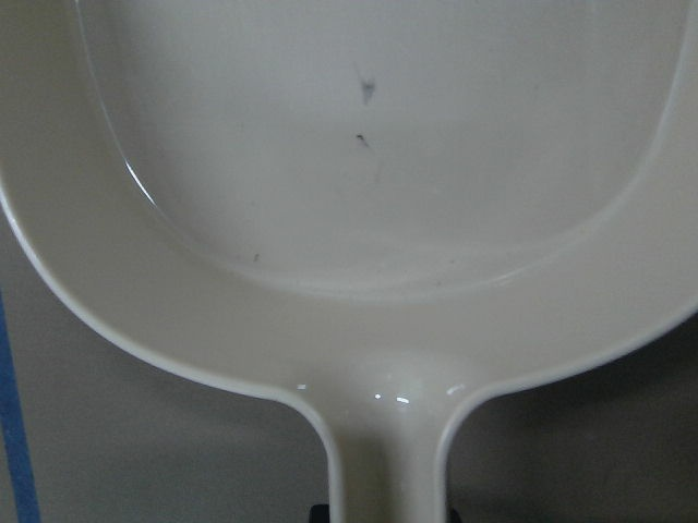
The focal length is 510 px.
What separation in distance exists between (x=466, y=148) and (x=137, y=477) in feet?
0.576

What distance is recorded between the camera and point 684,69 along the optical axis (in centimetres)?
16.2

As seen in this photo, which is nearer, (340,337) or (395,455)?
(395,455)

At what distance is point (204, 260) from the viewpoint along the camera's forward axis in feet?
0.600

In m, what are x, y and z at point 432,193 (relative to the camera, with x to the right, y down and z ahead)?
(0.029, -0.024, 0.175)

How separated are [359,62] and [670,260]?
11.4cm

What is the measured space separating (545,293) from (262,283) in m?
0.095

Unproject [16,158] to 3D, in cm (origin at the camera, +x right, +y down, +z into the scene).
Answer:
(-10.4, -3.3, 15.9)

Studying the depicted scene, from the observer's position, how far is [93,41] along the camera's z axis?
181 mm

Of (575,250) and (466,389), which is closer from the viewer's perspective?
(466,389)

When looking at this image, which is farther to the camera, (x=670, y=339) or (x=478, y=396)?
(x=670, y=339)

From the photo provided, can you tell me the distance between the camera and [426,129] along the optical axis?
17.2cm

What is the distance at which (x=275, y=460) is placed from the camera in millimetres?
193

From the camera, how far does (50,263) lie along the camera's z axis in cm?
15.0

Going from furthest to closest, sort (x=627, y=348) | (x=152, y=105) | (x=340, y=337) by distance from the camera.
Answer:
(x=152, y=105) → (x=340, y=337) → (x=627, y=348)

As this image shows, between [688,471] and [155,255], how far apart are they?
0.203 metres

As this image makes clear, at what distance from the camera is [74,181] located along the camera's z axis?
0.559ft

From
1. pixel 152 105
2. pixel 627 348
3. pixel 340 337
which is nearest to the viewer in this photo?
pixel 627 348

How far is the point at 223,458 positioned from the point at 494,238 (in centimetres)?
13.1

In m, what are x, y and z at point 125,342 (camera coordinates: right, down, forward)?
(-0.062, 0.022, 0.140)

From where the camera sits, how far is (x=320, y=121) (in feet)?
0.574

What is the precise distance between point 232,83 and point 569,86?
113 mm

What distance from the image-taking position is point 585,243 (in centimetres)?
16.7
